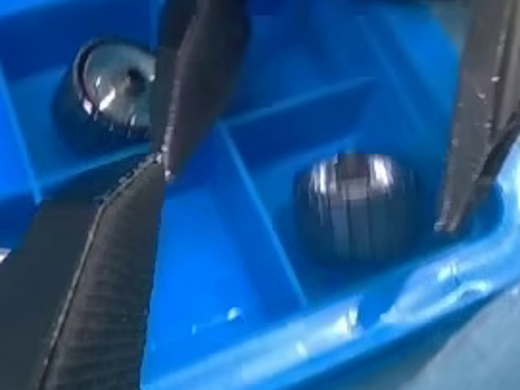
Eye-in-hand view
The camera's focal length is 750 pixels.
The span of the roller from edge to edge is 3.3 cm.
